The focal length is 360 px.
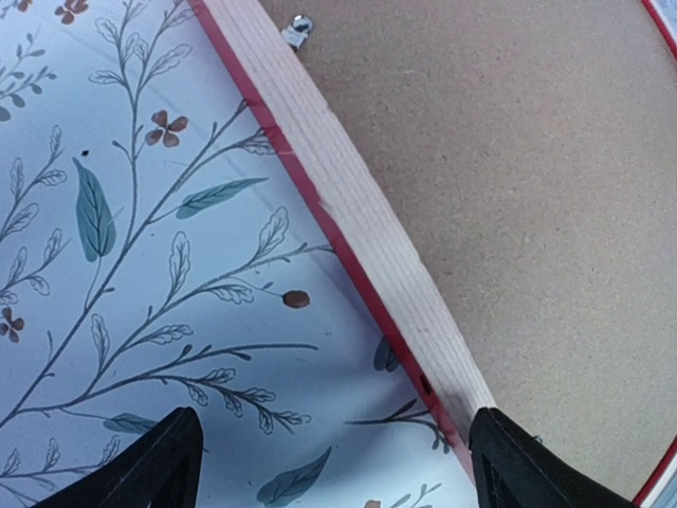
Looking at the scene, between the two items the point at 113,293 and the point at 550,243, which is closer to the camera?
the point at 113,293

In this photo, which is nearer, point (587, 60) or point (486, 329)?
point (486, 329)

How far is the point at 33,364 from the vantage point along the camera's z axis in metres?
0.09

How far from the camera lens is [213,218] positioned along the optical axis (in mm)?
105

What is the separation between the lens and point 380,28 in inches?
4.46

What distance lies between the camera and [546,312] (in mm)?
121

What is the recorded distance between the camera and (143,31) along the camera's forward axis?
4.04 inches

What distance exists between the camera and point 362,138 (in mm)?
109

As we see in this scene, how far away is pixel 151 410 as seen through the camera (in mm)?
96

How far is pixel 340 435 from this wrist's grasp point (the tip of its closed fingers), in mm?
17

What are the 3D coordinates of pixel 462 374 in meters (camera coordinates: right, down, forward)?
(0.038, 0.038, 0.100)

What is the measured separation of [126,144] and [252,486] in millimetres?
119

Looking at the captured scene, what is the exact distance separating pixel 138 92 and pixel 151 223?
0.05 metres

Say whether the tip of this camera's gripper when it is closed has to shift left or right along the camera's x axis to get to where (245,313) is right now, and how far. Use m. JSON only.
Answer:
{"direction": "left", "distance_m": 0.027}

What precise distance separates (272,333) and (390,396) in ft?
0.15

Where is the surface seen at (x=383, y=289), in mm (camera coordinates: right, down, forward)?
(13, 11, 96)

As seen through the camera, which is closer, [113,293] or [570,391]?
[113,293]

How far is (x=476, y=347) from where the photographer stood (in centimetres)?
11.4

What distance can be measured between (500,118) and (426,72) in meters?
0.03

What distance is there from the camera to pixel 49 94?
94 millimetres

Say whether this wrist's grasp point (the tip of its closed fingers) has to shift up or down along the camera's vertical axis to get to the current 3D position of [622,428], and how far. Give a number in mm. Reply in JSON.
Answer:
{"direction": "down", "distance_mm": 42}

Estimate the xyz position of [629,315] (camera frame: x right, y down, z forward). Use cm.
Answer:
(14.3, 3.2, 13.3)

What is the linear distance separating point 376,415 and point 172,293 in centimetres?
7.6

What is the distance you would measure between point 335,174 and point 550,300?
0.10 meters

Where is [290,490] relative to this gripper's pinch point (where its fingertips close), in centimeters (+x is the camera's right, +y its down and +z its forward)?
(-1.6, 3.0, 0.9)
